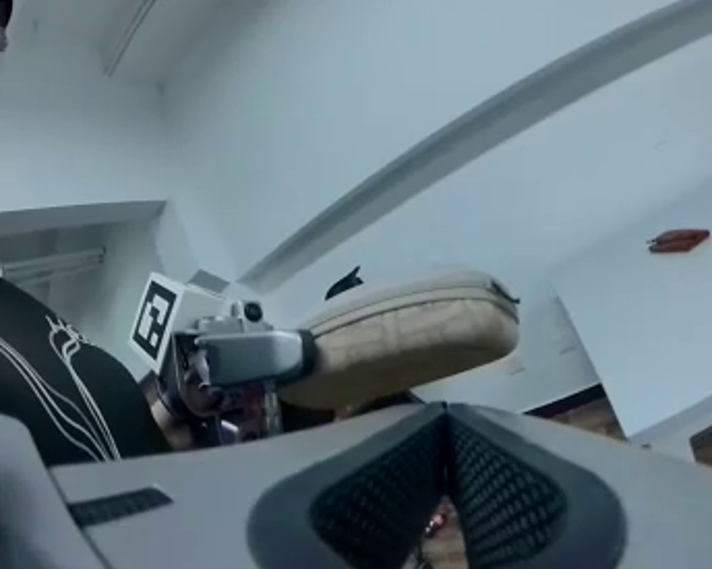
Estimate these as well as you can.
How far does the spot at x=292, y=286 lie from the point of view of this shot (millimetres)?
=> about 1724 mm
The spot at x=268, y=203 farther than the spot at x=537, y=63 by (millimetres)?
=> about 750 mm
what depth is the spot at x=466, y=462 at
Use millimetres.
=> about 94 mm
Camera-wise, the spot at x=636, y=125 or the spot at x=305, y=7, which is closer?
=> the spot at x=636, y=125
